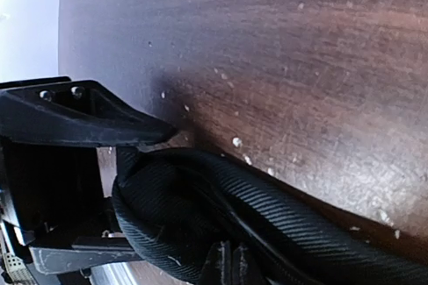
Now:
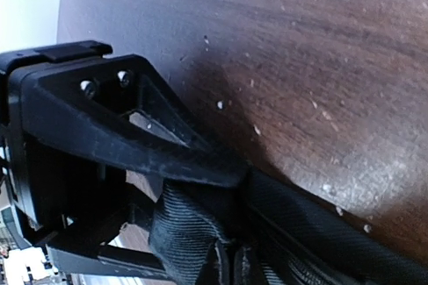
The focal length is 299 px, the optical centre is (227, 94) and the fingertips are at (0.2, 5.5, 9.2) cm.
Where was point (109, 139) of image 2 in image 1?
[58, 122]
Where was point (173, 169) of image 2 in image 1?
[109, 136]
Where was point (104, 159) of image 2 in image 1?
[58, 141]
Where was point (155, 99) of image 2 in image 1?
[104, 104]
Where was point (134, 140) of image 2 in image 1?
[76, 119]
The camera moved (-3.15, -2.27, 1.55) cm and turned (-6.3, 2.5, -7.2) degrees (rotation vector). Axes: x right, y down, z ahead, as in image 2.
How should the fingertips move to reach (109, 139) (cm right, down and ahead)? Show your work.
Same point in image 1: (58, 122)
Lens distortion: large, but it has little effect on this depth
Corrected for the turn = (58, 122) rotated by (6.3, -2.5, 7.2) degrees = (40, 67)
Parallax in y = 67 − 139 = -72 px
Pixels from centre = 67 − 94 = -27 px
Depth = (focal length × move down − pixels from centre × move ahead) / parallax = (299 × (-2.27) − (-27) × 1.55) / (-72) = (-678.73 − (-41.85)) / (-72) = -636.88 / (-72) = 8.8 cm
Right of the camera ≈ -3.7 cm
Down from the camera ≈ 1.4 cm
Offset = (right, down, depth) − fingertips = (-3.7, 1.4, 8.8) − (0.2, 5.5, 9.2) = (-3.9, -4.1, -0.4) cm
Is that point where the fingertips would close? no
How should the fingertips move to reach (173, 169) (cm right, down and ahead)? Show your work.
Same point in image 1: (109, 136)
Lens distortion: too large to triangulate
Depth ≈ 9.0 cm
Right of the camera = (x − centre x) × depth / focal length = (173 − 227) × 9.0 / 299 = -1.6 cm
Down from the camera = (y − centre y) × depth / focal length = (169 − 94) × 9.0 / 299 = 2.3 cm
Offset = (right, down, depth) − fingertips = (-1.6, 2.3, 9.0) − (0.2, 5.5, 9.2) = (-1.8, -3.2, -0.2) cm
Is that point where the fingertips would close? no
